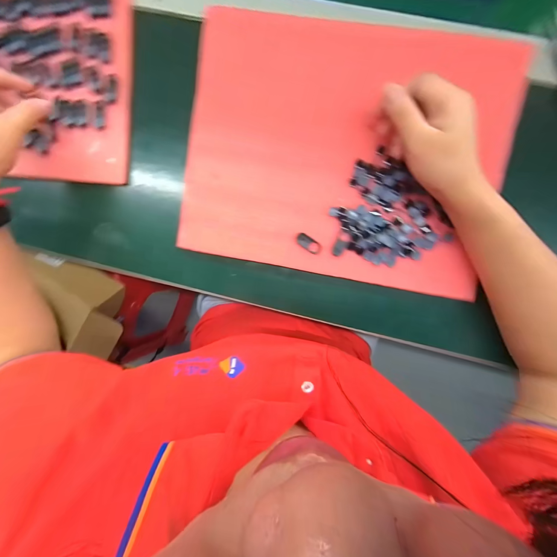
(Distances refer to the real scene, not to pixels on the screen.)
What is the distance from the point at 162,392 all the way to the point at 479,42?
46.7 cm

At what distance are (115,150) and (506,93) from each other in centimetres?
43.2

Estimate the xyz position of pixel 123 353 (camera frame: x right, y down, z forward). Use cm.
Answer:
(-39.9, 19.4, 67.0)

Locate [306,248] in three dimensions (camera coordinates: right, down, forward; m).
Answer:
(0.032, -0.034, 0.300)

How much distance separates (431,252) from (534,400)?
21.4 centimetres

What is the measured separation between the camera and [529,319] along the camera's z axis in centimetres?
29.9

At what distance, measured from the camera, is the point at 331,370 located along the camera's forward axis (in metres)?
0.28

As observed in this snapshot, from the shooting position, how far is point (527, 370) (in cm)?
30.6

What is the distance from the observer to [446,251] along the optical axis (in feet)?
0.94

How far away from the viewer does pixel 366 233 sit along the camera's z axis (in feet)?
0.95

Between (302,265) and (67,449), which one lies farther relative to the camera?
(302,265)

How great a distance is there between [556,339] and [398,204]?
0.21 meters

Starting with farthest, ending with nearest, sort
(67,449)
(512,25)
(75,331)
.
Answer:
(75,331) > (512,25) > (67,449)

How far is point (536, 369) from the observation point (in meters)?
0.29

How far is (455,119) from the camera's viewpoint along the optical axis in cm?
21.6

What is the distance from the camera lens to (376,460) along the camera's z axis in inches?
7.12

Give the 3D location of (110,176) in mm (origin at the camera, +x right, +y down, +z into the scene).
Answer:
(-197, -120, 306)

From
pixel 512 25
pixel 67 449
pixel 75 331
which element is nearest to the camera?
pixel 67 449

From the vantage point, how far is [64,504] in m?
0.16

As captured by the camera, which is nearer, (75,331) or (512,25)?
(512,25)

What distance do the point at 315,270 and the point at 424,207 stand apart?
0.446 feet

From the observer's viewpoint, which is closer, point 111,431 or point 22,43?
point 111,431
